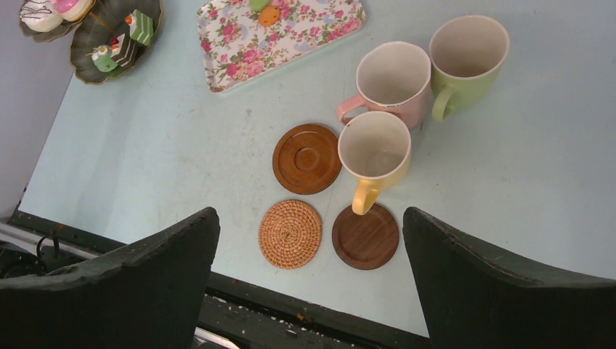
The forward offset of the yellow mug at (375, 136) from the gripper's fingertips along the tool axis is 0.208 m.
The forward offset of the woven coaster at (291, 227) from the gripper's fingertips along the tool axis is 0.149 m.
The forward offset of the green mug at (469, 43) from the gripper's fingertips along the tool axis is 0.276 m.
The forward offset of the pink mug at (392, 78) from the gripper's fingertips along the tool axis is 0.262 m.
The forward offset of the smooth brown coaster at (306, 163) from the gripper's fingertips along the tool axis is 0.232 m.
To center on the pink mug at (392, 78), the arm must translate right.
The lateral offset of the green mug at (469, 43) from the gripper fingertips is 0.191 m right.
